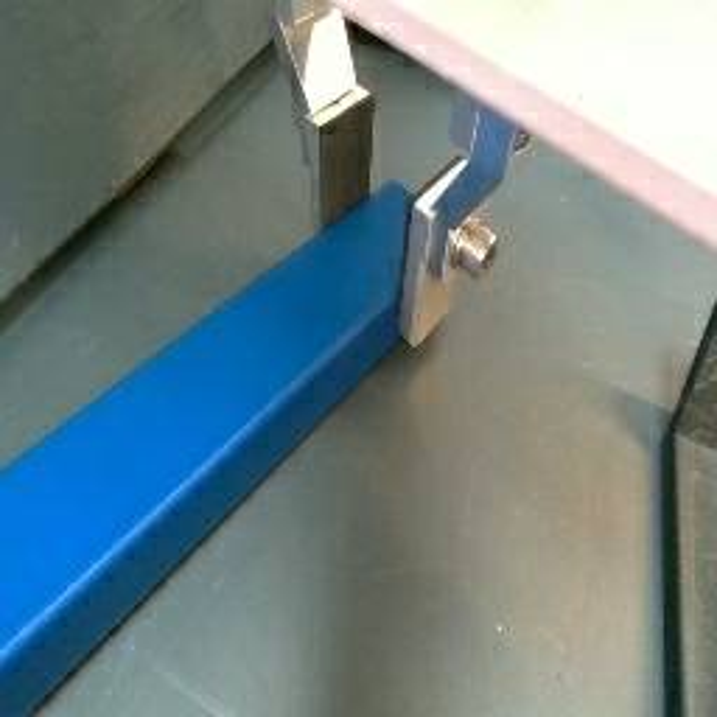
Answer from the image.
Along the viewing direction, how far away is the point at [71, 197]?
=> About 15.9 cm.
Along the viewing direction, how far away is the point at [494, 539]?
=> About 11.9 cm.
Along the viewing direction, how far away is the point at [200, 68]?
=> About 20.3 cm.
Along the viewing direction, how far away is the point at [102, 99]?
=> About 17.0 cm.
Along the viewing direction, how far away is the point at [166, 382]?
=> About 12.4 cm.
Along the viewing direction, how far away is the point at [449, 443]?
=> About 13.3 cm.
